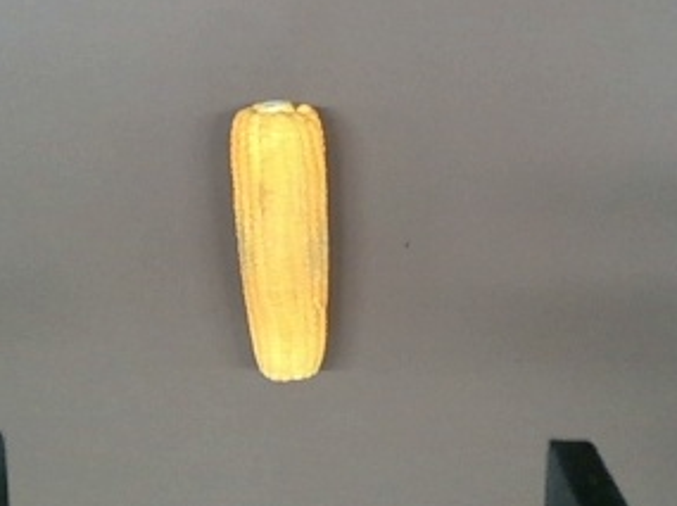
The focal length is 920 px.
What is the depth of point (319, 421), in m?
0.553
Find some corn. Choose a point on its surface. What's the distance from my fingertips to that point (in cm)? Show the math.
Where the fingertips would meet: pixel (285, 461), depth ≈ 16.4 cm
Corn: pixel (274, 136), depth ≈ 48.4 cm
Ahead = object depth - fingertip depth = 48.4 - 16.4 = 32.0 cm
Right of the fingertips ≈ -2.7 cm
Down from the fingertips ≈ -5.5 cm
Straight-line distance = √(ahead² + right² + down²) = √(32.0² + (-2.7)² + (-5.5)²) = 32.6 cm
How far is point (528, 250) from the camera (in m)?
0.533
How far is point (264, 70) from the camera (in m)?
0.523
